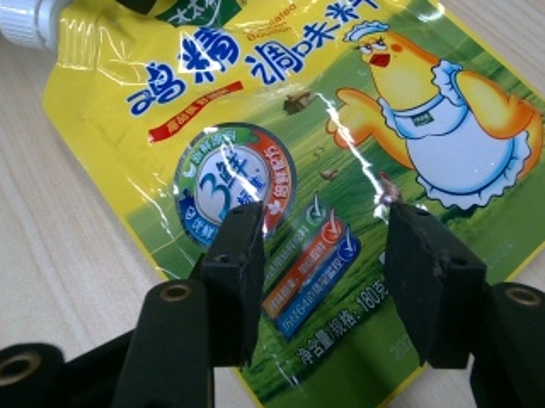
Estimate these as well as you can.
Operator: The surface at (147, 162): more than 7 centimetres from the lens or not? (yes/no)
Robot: yes
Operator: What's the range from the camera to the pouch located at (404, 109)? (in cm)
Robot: 12.4 centimetres
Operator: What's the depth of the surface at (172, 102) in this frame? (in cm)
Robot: 13.9 centimetres
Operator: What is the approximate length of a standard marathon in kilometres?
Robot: About 42 kilometres.
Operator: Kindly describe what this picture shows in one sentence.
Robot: The picture shows a black gripper positioned over a shiny package with Chinese lettering and a cartoon chicken wearing an apron, lying on a light wood-grained surface.
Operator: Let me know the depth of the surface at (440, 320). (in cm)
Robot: 6.5 centimetres
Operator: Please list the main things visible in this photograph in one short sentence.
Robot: A yellow and green pouch with a white cap, a pale wooden surface and black gripper fingers are in view.
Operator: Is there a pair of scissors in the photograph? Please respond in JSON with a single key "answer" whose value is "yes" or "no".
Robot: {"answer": "no"}
